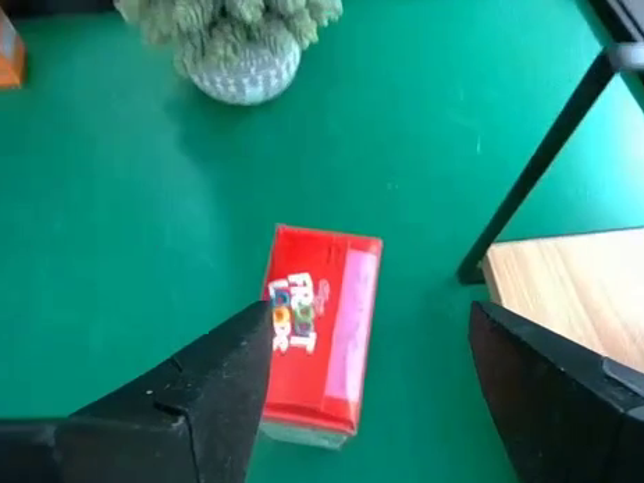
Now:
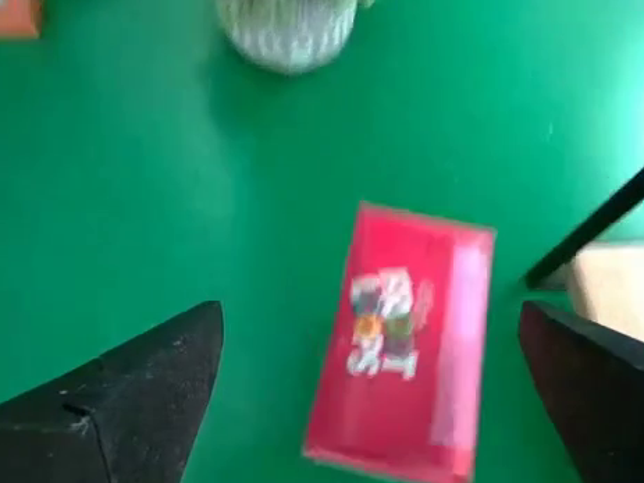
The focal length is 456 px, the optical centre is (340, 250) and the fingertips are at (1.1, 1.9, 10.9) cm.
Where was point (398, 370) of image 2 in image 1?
[302, 347]
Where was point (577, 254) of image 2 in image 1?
[487, 250]
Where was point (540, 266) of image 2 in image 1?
[465, 263]
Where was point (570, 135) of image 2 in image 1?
[498, 148]
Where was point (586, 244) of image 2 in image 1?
[493, 242]
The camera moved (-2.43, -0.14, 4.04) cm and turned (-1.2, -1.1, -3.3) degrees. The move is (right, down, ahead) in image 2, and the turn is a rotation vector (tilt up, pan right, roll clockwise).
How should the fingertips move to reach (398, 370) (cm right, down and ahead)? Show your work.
Match in image 1: (302, 347)
Lens distortion: small
Without the rotation = (302, 347) rotated by (1.2, 1.1, 3.3) degrees = (306, 335)
Parallax in x = 306 - 398 = -92 px
Pixels from centre = 306 - 340 = -34 px
Depth = (focal length * move right - pixels from centre * move ahead) / parallax = (456 * (-2.43) - (-34) * 4.04) / (-92) = (-1108.08 - (-137.36)) / (-92) = -970.72 / (-92) = 10.6 cm
Right of the camera = (x - centre x) * depth / focal length = (398 - 340) * 10.6 / 456 = 1.3 cm
Down from the camera = (y - centre y) * depth / focal length = (370 - 250) * 10.6 / 456 = 2.8 cm
From the fingertips = (right, down, depth) - fingertips = (1.3, 2.8, 10.6) - (1.1, 1.9, 10.9) = (0.2, 0.9, -0.3) cm
If I closed now, would that point be between the fingertips? yes
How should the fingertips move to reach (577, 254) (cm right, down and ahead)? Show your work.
Match in image 1: (487, 250)
Lens distortion: small
Without the rotation = (487, 250) rotated by (1.2, 1.1, 3.3) degrees = (497, 249)
Parallax in x = 497 - 577 = -80 px
Pixels from centre = 497 - 340 = 157 px
Depth = (focal length * move right - pixels from centre * move ahead) / parallax = (456 * (-2.43) - 157 * 4.04) / (-80) = (-1108.08 - 634.28) / (-80) = -1742.36 / (-80) = 21.8 cm
Right of the camera: about 11.5 cm
Down from the camera: about 0.2 cm
From the fingertips = (right, down, depth) - fingertips = (11.5, 0.2, 21.8) - (1.1, 1.9, 10.9) = (10.4, -1.7, 10.9) cm
If I closed now, would that point be between the fingertips? no
